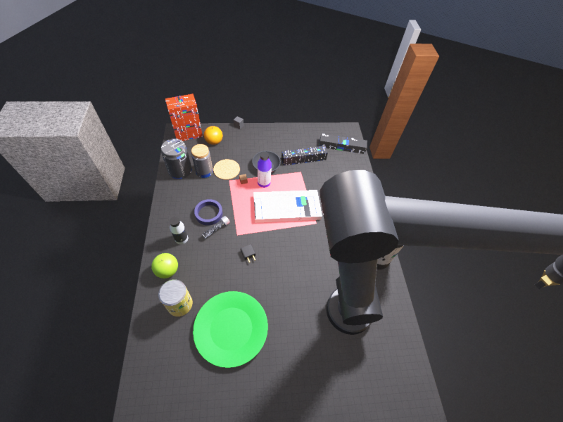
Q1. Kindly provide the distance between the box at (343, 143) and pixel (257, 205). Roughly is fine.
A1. 47 centimetres

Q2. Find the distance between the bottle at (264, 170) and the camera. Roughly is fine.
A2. 116 centimetres

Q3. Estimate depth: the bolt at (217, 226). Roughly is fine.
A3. 111 centimetres

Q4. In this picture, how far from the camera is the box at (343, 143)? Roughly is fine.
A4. 135 centimetres

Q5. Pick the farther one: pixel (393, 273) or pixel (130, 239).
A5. pixel (130, 239)

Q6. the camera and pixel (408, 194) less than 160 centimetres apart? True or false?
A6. false

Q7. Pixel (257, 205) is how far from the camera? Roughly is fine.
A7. 117 centimetres

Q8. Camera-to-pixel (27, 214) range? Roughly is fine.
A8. 205 centimetres

